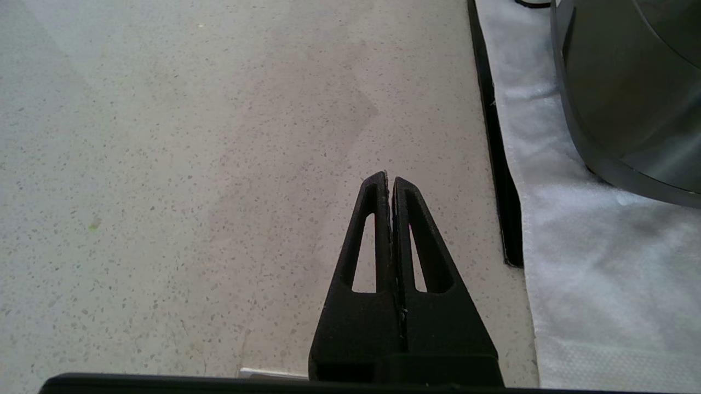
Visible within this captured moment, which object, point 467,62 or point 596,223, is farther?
point 467,62

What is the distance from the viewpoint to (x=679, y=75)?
0.779 feet

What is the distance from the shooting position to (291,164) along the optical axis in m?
0.369

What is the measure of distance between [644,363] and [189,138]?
46.5 cm

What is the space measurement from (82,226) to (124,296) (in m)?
0.090

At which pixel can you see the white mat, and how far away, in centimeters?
[591,256], 31.0 centimeters

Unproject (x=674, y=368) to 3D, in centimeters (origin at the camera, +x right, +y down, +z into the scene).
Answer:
(24.8, 12.8, 27.1)

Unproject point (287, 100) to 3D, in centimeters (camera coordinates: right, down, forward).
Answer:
(-7.4, -12.0, 41.5)

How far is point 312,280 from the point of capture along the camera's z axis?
0.310 metres

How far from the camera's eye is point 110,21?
1.617 feet

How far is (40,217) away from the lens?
1.131 feet

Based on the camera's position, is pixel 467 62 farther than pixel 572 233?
Yes

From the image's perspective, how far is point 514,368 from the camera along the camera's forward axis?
0.275 m

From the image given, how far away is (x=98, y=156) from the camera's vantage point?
378 millimetres

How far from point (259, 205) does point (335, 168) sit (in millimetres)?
85

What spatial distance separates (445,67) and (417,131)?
0.115 m

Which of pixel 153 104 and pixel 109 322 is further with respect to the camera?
pixel 153 104

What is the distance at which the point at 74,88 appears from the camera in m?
0.429
